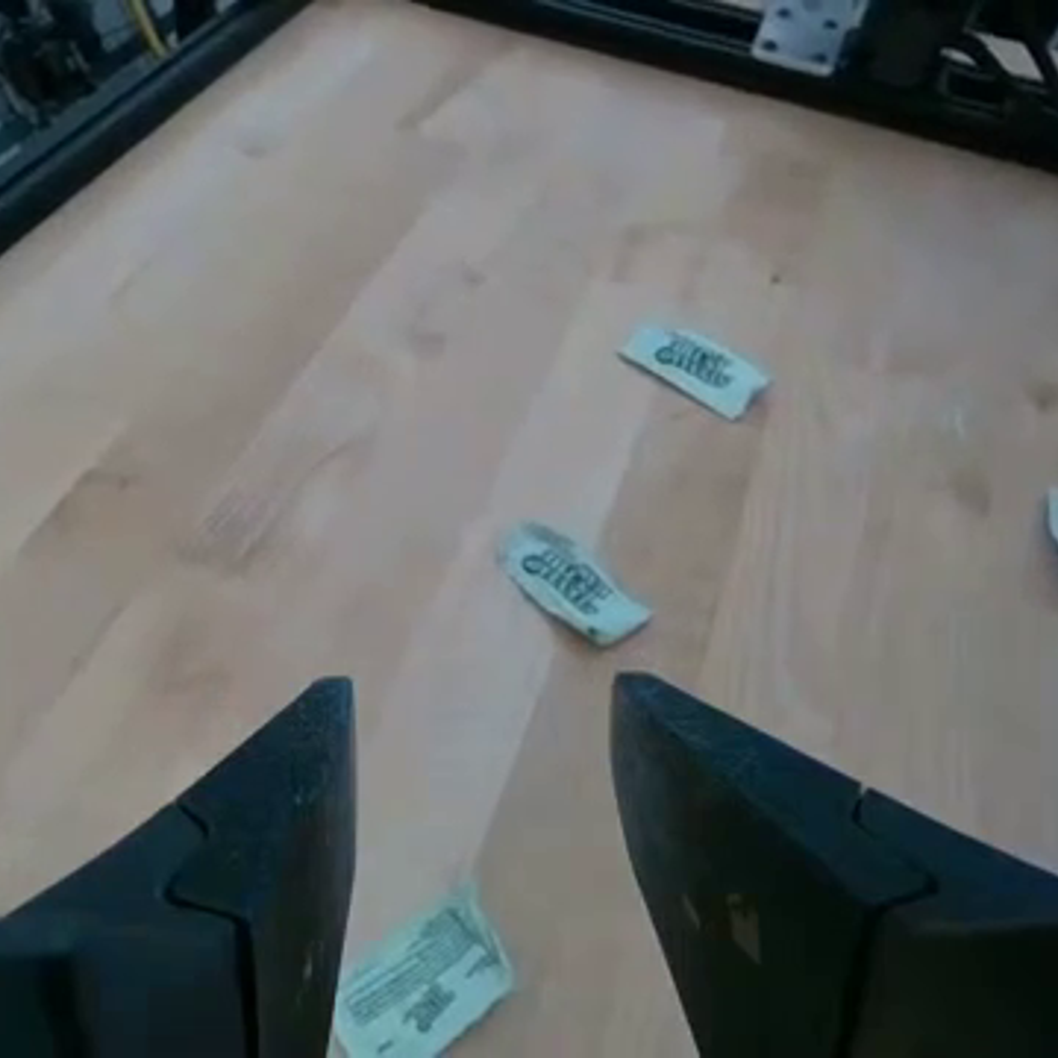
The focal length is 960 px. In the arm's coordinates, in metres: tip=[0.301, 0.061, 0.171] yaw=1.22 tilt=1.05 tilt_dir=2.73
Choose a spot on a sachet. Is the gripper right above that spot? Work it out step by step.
Sachet: at (427, 974)
Going straight down, the gripper lands at: (362, 1055)
Offset right in the picture ≈ 0.017 m
Offset up in the picture ≈ 0.020 m
Picture right, in the arm's axes = (cos(yaw), sin(yaw)) = (cos(1.22), sin(1.22)) = (0.344, 0.939)
Picture up, in the arm's axes = (-sin(yaw), cos(yaw)) = (-0.939, 0.344)
Move = offset right × picture right + offset up × picture up = 0.017 × (0.344, 0.939) + 0.020 × (-0.939, 0.344) = (-0.013, 0.023) m
Target = tip + move = (0.301, 0.061) + (-0.013, 0.023) = (0.288, 0.084) m
Length of the move = √((-0.013)² + 0.023²) = 0.026 m
Lined up (within 0.02 m)? 0.026 ≥ 0.02, so no
